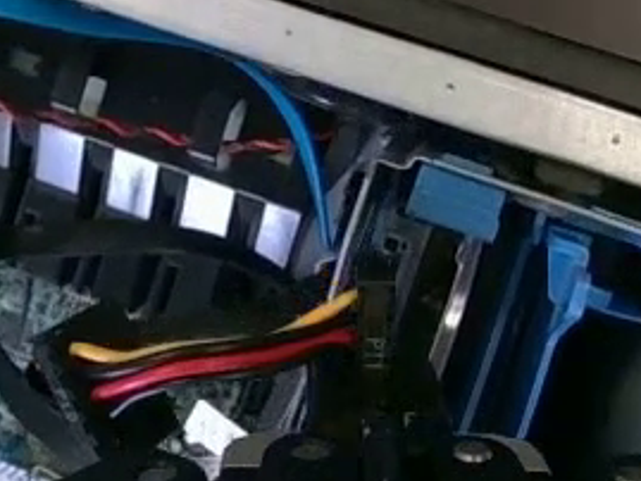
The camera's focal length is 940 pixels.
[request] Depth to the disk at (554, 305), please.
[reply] roughly 0.199 m
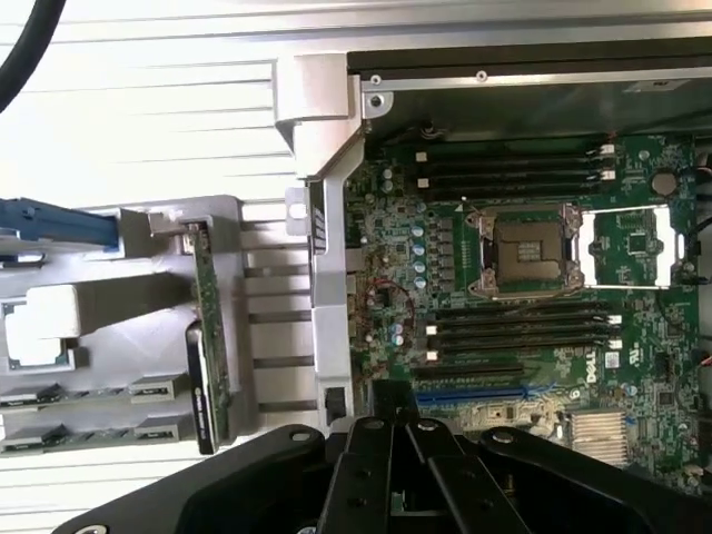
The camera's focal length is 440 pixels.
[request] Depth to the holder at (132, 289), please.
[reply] roughly 0.298 m
